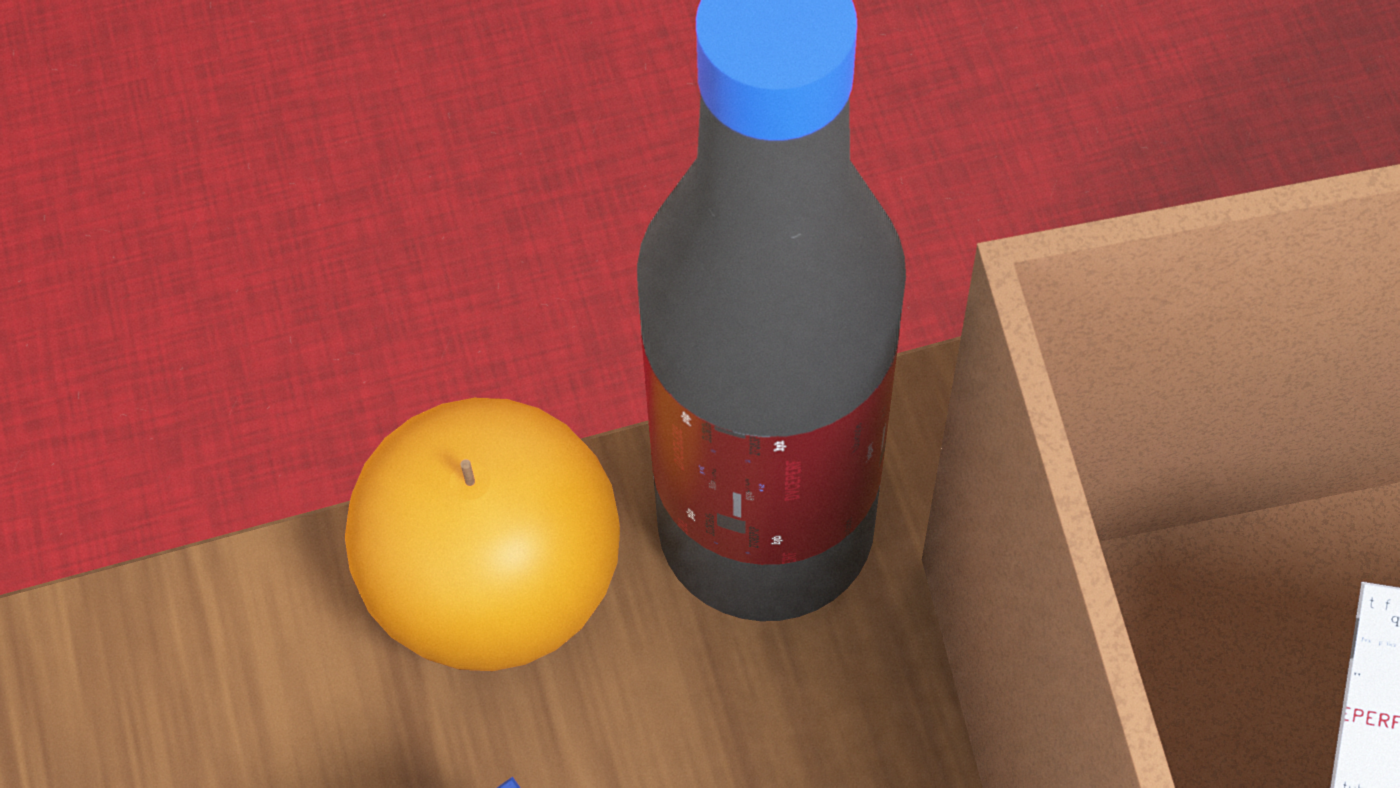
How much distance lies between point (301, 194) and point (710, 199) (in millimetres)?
1266

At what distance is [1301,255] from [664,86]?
1.260 metres

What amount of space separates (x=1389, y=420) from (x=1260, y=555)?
5.5 centimetres

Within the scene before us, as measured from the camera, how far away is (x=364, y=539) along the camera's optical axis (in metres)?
0.580

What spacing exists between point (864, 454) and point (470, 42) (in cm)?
125.3

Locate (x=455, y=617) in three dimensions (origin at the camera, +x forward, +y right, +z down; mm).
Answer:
(573, -61, 55)

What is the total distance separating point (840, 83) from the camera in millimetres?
434

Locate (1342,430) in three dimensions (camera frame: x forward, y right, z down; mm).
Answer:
(595, 165, 9)

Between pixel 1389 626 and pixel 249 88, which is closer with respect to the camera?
pixel 1389 626

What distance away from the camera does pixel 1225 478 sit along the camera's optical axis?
60.8 cm

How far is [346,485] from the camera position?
1.592 m

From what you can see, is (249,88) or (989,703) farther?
(249,88)

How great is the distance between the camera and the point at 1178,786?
1.965 ft

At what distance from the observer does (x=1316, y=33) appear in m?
1.747

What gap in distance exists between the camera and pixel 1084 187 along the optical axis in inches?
66.51

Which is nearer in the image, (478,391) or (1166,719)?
(1166,719)

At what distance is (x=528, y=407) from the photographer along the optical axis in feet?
1.961
